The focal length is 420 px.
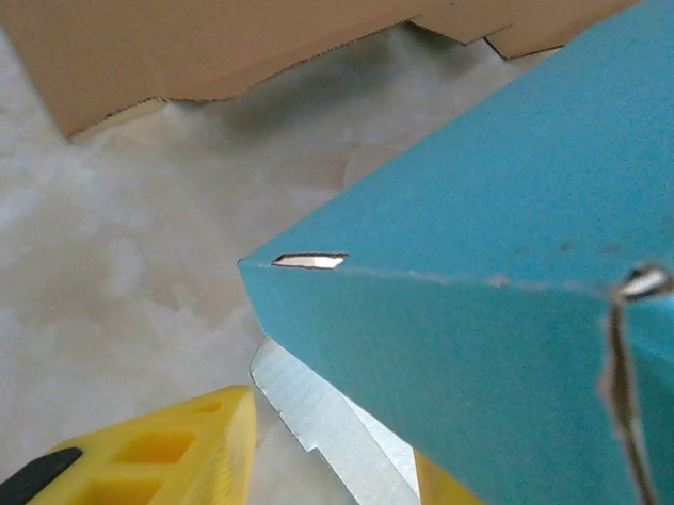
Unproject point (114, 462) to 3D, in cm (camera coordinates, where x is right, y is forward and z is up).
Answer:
(-3.3, 6.0, -3.1)

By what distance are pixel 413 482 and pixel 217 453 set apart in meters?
0.122

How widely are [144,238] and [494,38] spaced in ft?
0.810

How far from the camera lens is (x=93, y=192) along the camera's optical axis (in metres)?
0.186

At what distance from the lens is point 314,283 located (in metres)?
0.075

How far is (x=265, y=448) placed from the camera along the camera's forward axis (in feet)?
0.524

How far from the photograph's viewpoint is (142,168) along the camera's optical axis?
195 mm

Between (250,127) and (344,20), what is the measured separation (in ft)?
0.319

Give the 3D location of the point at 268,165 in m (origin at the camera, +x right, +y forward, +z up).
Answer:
(-0.034, 0.208, 0.043)

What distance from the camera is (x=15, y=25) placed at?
0.680 ft

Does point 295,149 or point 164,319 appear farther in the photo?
point 295,149

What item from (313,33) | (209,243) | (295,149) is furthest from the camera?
(313,33)

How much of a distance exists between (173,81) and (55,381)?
15.0 cm

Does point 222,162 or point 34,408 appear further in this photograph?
point 222,162

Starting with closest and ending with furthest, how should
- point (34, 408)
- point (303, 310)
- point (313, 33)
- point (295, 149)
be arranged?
point (303, 310) → point (34, 408) → point (295, 149) → point (313, 33)

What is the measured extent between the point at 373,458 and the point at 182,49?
219 mm

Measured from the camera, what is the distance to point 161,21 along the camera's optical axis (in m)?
0.226

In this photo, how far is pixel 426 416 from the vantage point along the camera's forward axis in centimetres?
6.1

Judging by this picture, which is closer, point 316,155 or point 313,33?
point 316,155

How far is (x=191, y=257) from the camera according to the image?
183mm

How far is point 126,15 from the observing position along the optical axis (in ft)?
0.731

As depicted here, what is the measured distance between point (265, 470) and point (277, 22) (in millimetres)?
231

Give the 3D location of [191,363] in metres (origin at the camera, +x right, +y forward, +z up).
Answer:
(-0.058, 0.166, -0.045)
